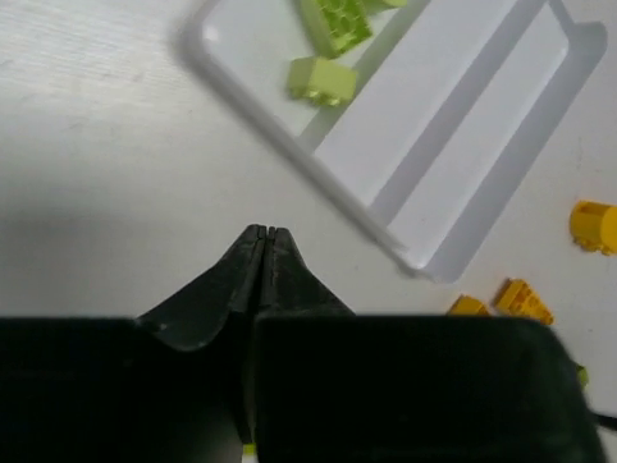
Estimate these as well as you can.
For alignment with the orange disc seen at (600, 227), the direction of travel is right.
Looking down the gripper's axis, the fingertips are behind the orange disc seen at (600, 227) by 180mm.
